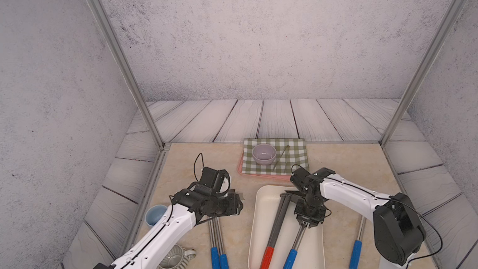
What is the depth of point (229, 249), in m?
0.882
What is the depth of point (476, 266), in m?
0.747
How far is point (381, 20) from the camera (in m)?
0.838
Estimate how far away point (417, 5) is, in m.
0.800
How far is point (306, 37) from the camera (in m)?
0.880
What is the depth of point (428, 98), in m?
0.948
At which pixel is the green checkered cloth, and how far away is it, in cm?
(285, 149), 119.5 cm
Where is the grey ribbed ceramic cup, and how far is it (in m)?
(174, 265), 0.770 m
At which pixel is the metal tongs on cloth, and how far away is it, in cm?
(287, 148), 120.0 cm
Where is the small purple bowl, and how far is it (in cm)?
(263, 154), 114.0 cm
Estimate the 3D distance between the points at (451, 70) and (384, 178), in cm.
49.1
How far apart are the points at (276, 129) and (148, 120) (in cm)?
62.4
